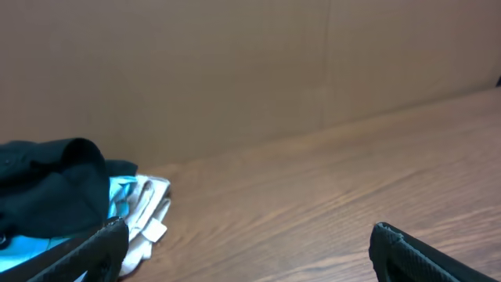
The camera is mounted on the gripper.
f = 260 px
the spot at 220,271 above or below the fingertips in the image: below
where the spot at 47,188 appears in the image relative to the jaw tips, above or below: above
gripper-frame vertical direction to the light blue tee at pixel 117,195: down
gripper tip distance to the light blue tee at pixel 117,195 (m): 0.353
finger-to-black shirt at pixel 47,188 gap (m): 0.334
